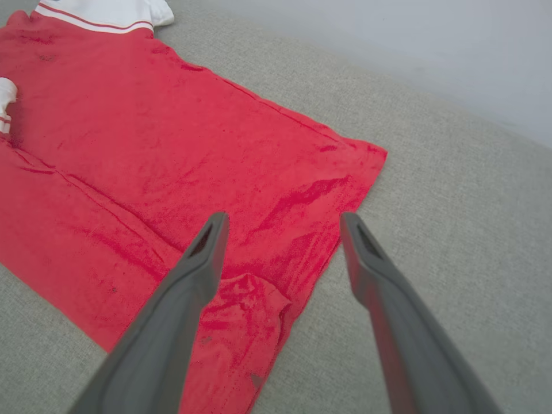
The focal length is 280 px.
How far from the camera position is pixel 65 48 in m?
0.30

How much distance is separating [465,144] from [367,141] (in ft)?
0.34

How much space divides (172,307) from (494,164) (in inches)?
12.48

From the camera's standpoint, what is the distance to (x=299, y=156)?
24.8 centimetres

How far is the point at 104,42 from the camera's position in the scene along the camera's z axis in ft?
1.01

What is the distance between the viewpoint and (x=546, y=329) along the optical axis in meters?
0.20

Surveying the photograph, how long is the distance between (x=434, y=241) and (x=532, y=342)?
9.8cm

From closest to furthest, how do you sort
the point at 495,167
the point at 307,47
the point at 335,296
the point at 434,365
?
the point at 434,365
the point at 335,296
the point at 495,167
the point at 307,47

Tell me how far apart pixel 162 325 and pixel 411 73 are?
1.784 ft

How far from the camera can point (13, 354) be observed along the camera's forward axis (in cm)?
18.4

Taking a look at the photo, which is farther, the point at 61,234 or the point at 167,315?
the point at 61,234

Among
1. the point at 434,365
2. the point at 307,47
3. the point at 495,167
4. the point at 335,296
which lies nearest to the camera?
the point at 434,365

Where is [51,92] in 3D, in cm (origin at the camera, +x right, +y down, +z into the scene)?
(-22.0, -11.2, 26.9)

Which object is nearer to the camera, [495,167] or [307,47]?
[495,167]

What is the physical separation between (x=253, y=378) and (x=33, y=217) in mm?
205

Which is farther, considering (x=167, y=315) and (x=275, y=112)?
(x=275, y=112)

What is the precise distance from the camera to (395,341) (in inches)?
2.51

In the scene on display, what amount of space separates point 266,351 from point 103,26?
15.04 inches

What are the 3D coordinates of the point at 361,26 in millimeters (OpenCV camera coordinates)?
(141, -298, 453)

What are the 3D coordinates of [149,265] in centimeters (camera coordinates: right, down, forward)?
(-8.9, 4.2, 20.0)

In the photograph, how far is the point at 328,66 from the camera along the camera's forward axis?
0.32 meters

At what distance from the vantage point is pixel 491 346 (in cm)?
19.3

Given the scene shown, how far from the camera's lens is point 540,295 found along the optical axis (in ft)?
0.69
